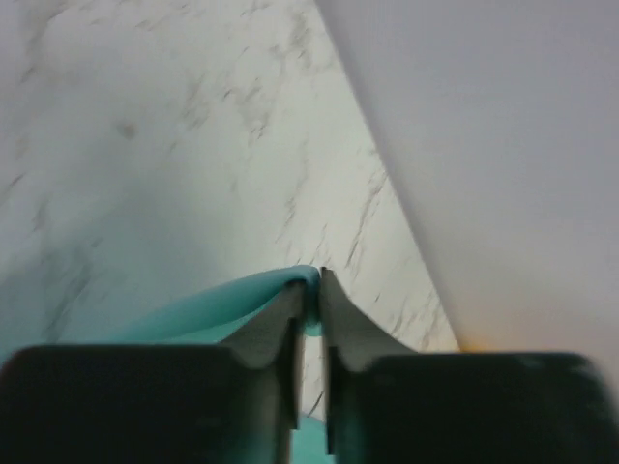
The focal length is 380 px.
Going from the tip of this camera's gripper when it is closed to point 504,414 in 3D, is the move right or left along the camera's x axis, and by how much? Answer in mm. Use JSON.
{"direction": "right", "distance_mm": 17}

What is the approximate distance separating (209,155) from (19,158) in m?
0.10

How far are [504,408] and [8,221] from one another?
0.21m

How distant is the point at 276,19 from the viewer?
25.5 cm

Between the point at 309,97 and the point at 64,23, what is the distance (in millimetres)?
161

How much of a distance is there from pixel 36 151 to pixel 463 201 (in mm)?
332

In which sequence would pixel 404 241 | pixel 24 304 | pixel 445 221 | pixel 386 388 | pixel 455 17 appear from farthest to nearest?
pixel 404 241 > pixel 445 221 > pixel 455 17 > pixel 24 304 > pixel 386 388

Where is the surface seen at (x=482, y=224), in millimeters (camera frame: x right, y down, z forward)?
(166, -9, 376)

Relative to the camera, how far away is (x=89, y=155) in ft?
0.62

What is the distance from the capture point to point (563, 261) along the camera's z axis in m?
0.35

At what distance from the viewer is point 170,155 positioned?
0.721 feet

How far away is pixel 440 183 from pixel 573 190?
10.9 centimetres

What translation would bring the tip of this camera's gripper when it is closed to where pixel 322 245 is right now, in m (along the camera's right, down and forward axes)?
(0.008, -0.009, 0.184)

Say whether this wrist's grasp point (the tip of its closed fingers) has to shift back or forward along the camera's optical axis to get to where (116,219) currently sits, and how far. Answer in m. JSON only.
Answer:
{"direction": "forward", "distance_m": 0.055}

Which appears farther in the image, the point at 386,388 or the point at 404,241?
the point at 404,241

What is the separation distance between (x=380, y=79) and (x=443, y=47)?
0.198 ft

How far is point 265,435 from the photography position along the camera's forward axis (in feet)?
0.21

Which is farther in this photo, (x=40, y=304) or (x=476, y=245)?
(x=476, y=245)

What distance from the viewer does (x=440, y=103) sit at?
0.29 m

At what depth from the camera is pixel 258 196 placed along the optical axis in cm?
27.2

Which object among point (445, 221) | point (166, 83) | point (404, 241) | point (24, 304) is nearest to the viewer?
point (24, 304)

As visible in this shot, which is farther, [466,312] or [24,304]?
[466,312]

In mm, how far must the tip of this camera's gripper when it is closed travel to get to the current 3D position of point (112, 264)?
124

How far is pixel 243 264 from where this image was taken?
274 millimetres

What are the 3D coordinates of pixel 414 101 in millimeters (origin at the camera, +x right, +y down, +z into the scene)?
(80, -107, 305)

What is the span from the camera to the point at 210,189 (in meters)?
0.24

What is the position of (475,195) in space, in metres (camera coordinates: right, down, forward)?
(0.148, -0.035, 0.349)
